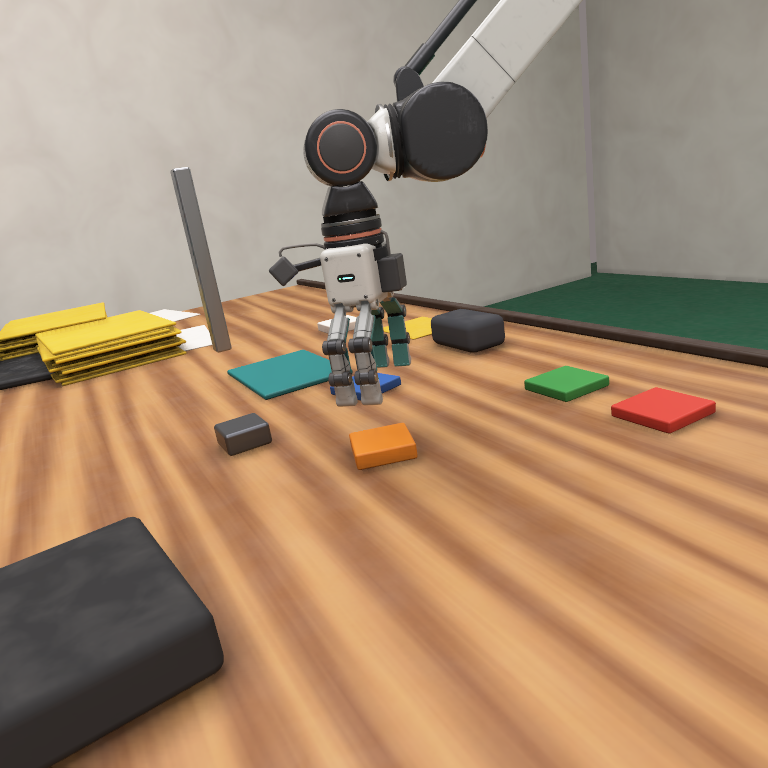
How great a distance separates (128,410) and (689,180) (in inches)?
185.27

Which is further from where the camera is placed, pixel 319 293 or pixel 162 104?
pixel 162 104

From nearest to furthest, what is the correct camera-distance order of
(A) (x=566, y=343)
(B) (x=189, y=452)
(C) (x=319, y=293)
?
1. (B) (x=189, y=452)
2. (A) (x=566, y=343)
3. (C) (x=319, y=293)

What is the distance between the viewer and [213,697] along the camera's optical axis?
1.336ft

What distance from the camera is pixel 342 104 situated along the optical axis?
4.057 meters

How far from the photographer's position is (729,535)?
487 mm

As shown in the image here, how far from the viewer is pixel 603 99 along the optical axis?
16.516 ft

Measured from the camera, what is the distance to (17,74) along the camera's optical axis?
3188 mm

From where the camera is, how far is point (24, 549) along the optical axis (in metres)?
0.639

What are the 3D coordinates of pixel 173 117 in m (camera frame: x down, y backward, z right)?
(-1.536, -3.583, -1.214)

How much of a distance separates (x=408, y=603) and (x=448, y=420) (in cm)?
35.6

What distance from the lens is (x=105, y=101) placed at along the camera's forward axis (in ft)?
11.163

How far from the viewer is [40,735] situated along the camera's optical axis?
36.0 cm

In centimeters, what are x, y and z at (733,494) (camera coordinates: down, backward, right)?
(9.6, -54.1, 30.4)

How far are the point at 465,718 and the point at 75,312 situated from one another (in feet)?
5.664

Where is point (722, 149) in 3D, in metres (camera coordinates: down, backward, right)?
(-1.629, -4.318, 2.351)

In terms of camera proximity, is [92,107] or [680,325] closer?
[92,107]

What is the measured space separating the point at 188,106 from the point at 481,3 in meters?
2.266

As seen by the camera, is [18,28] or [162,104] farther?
[162,104]

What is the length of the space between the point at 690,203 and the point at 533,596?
16.224 ft

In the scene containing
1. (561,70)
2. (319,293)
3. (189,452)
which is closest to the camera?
(189,452)

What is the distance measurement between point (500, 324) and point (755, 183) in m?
4.076

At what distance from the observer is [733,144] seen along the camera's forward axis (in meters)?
4.244
